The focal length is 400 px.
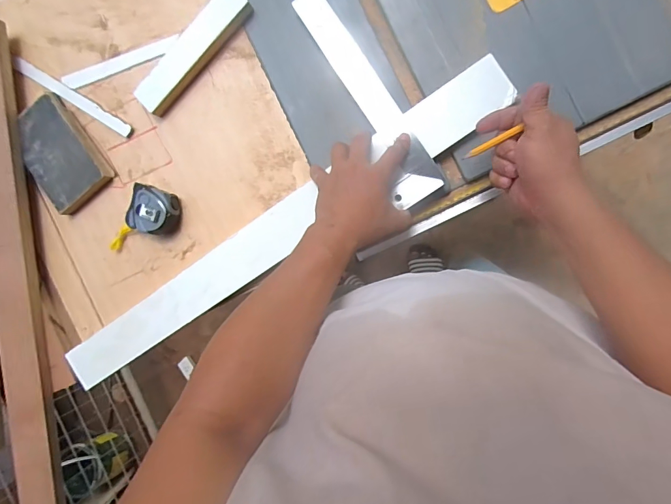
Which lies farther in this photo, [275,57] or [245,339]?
[275,57]

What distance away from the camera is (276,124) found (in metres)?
0.543

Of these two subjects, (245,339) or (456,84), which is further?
(456,84)

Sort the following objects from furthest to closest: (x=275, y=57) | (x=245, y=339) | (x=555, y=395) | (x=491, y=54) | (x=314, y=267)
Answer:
(x=275, y=57), (x=491, y=54), (x=314, y=267), (x=245, y=339), (x=555, y=395)

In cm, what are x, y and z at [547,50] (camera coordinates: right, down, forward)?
(25.7, -24.4, 48.2)

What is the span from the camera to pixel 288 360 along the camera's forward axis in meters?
0.362

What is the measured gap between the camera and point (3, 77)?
566mm

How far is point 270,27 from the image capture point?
53.5 centimetres

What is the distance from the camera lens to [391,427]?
22.2 cm

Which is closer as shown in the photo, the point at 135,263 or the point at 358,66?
the point at 358,66

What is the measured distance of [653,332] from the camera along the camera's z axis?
33.5 cm

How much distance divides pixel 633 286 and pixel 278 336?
0.314m

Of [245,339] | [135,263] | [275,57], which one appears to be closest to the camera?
[245,339]

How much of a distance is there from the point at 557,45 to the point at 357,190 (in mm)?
304

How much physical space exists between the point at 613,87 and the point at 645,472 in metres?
0.452

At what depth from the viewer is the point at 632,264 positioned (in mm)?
346

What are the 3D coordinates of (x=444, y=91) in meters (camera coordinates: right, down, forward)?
(0.134, -0.197, 0.490)

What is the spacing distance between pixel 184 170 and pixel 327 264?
0.296 m

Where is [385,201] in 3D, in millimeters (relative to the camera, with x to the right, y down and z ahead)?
(56, -57, 450)

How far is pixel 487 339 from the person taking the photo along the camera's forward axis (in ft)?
0.838

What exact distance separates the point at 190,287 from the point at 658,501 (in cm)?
52.7

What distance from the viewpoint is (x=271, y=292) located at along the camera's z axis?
0.392m

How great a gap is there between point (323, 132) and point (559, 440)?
43.7 cm
